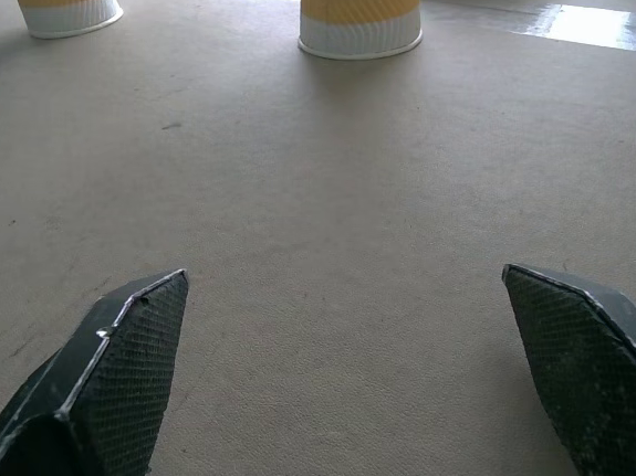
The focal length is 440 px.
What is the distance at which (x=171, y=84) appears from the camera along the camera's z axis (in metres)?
0.235

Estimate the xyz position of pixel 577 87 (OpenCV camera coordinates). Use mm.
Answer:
(115, -67, 194)

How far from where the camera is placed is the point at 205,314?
0.384 ft

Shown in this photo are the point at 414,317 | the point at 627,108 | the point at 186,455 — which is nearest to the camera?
the point at 186,455

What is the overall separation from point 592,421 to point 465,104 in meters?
0.151

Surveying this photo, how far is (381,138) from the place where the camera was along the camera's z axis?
0.578 feet

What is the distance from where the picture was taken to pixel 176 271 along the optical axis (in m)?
0.097

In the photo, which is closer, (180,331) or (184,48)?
(180,331)

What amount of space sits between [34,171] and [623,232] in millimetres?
216

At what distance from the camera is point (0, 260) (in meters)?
0.139

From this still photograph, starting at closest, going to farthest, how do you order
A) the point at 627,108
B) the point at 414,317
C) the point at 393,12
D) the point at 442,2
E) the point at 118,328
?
the point at 118,328 → the point at 414,317 → the point at 627,108 → the point at 393,12 → the point at 442,2

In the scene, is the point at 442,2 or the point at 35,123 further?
the point at 442,2

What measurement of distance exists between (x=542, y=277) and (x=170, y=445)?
0.277ft

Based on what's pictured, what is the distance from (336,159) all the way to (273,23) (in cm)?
18.1

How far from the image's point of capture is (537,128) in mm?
172

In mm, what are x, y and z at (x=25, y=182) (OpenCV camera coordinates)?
(-120, -23, 173)

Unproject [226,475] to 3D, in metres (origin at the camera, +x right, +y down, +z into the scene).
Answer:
(-0.018, 0.047, 0.086)

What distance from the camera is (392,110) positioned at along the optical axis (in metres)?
0.193

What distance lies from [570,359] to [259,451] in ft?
0.203

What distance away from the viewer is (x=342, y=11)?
0.766 ft

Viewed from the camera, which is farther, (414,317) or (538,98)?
(538,98)

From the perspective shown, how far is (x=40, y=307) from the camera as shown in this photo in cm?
12.2

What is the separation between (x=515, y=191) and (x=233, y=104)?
0.135m
